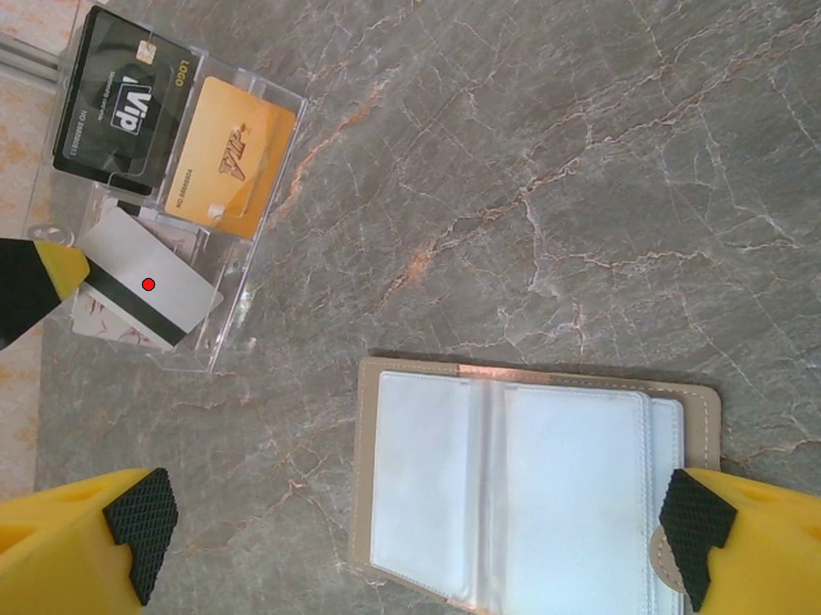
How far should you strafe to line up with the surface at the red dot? Left: 17.3 cm
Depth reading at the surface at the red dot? 32.2 cm
